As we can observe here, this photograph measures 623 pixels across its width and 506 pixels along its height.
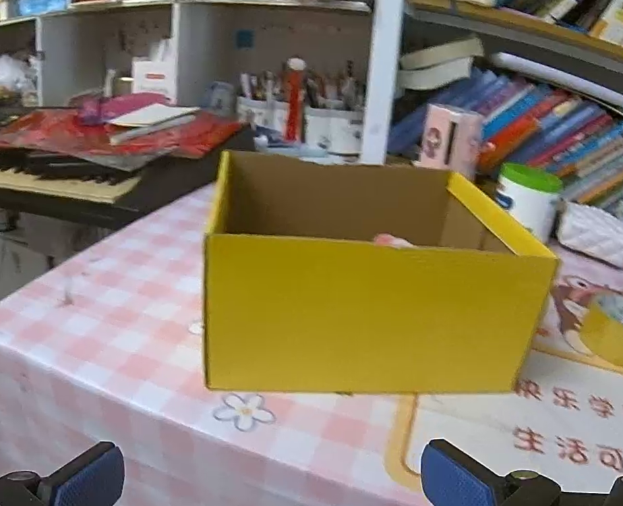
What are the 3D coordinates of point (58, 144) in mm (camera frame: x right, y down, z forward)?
(-397, -185, 722)

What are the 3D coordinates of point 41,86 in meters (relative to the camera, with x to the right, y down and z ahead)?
(-0.635, -0.426, 1.046)

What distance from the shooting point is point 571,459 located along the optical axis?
1.009 feet

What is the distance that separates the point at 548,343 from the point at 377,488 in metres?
0.266

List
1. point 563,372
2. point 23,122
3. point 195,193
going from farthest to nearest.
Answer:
point 23,122
point 195,193
point 563,372

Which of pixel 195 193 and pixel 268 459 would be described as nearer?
pixel 268 459

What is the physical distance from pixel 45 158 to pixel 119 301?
0.404 metres

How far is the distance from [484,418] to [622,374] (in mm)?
193

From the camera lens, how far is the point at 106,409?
0.327m

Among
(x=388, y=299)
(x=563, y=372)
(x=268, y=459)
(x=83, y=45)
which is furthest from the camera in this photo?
(x=83, y=45)

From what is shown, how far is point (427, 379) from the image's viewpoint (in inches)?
13.97

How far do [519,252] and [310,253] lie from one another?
0.178 metres

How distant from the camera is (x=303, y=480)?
11.20 inches

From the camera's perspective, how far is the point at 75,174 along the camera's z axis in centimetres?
70.2

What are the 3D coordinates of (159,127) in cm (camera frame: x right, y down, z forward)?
(-24.8, -21.5, 79.7)

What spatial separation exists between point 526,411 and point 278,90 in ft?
2.840

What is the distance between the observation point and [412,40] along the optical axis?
32.49 inches

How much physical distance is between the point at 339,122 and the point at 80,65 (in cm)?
69.7

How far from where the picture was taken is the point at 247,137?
0.882 meters

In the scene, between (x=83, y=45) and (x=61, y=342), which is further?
(x=83, y=45)

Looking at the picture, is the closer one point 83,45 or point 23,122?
point 23,122

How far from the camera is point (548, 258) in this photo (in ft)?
1.053

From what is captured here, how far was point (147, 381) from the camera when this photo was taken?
0.339 m
